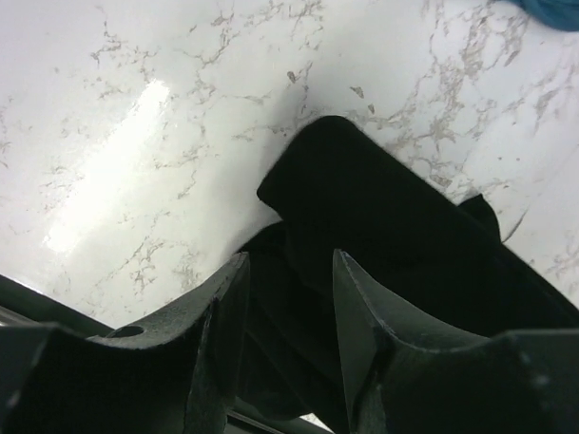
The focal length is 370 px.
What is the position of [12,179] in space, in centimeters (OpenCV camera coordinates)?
(-22.0, -3.0, 29.5)

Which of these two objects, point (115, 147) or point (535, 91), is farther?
point (535, 91)

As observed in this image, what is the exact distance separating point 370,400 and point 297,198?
0.861 ft

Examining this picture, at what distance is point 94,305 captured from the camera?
13.22 inches

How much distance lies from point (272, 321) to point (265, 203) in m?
0.108

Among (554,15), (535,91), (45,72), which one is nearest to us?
(45,72)

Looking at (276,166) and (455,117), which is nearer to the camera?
(276,166)

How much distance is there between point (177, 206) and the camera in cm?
32.8

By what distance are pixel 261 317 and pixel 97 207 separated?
0.173 m

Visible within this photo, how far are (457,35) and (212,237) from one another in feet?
0.968

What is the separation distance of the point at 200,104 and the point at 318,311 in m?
0.208

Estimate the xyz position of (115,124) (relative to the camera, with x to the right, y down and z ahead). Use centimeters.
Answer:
(-14.1, -7.5, 30.1)

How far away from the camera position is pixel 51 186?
0.994 ft

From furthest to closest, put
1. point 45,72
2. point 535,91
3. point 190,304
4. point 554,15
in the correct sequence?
point 535,91 → point 554,15 → point 45,72 → point 190,304

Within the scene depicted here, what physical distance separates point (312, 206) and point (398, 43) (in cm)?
16.7

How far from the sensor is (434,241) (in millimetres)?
308

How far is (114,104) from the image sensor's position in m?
0.297

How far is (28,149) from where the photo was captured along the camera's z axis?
0.960 ft

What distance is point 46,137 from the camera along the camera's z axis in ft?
0.960

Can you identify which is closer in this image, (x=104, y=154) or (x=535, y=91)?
(x=104, y=154)

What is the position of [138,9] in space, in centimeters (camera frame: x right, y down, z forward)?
(-11.6, -15.9, 28.4)

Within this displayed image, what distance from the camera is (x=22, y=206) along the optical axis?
0.302 metres

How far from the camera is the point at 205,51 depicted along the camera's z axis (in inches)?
11.85
